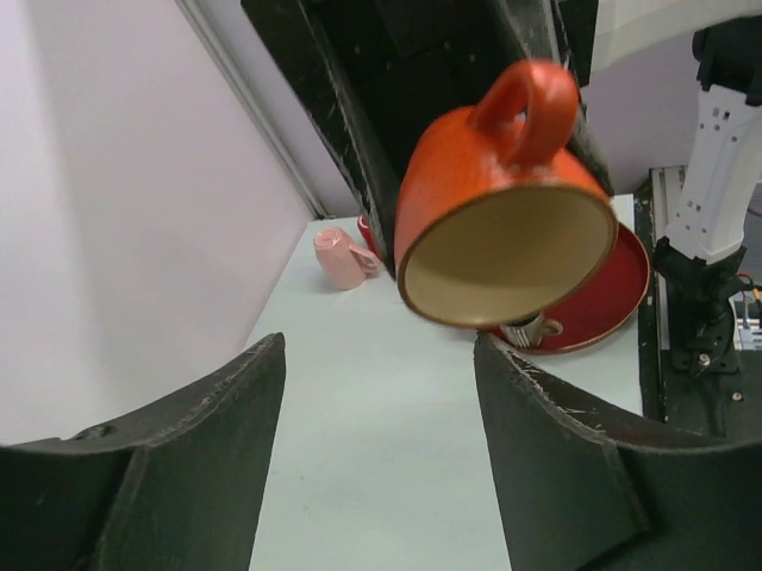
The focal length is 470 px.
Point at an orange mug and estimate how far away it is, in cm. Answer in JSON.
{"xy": [506, 226], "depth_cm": 14.1}
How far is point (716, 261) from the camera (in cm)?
51.0
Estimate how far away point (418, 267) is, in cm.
14.5
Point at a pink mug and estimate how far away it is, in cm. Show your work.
Location: (348, 262)
Edge pixels: (318, 233), (363, 279)
Size in pixels = sqrt((363 - 318)^2 + (279 - 233)^2) = 64 px
Real size ≈ 12.5 cm
Distance = focal length * real size / size in pixels = 470 * 12.5 / 64 = 91.8 cm
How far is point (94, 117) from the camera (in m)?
0.704
